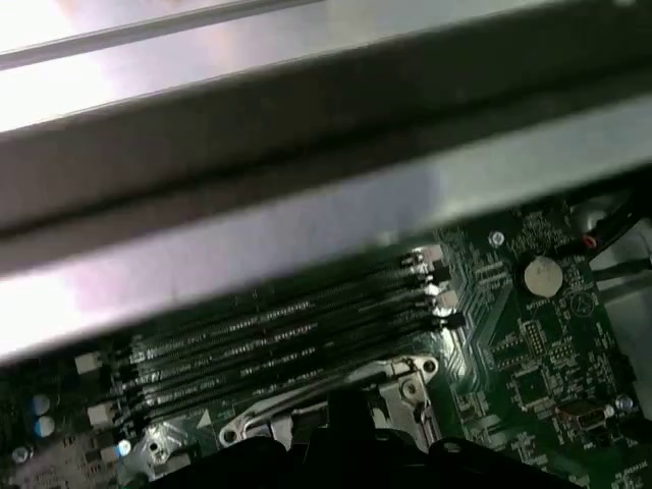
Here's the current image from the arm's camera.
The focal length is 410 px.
Input: Out of pixel (491, 145) and pixel (440, 271), which one is the farther away? Answer in a sentence.
Output: Of pixel (491, 145) and pixel (440, 271), the one with the larger depth is pixel (440, 271).
Input: Give the depth of pixel (40, 162) relative to the camera. No need to be exact. Answer in a sentence.
Output: The depth of pixel (40, 162) is 34 mm.
Input: the depth at pixel (472, 434)? No need to be exact. Answer in a sentence.
Output: The scene depth at pixel (472, 434) is 193 mm.
